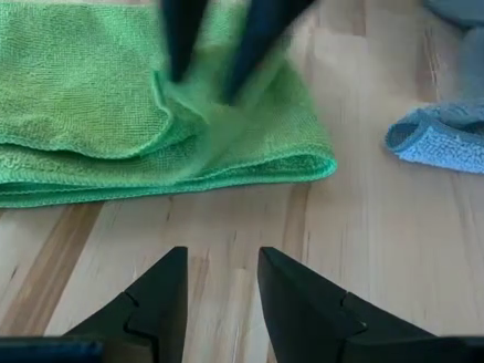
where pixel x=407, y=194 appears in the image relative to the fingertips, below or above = above
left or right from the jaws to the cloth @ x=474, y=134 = right
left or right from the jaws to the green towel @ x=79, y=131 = left
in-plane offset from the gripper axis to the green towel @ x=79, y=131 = left: 6 centimeters, up: 3 centimeters
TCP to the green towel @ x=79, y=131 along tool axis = 7 centimeters
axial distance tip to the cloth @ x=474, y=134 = 9 centimeters
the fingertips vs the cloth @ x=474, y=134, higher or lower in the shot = lower
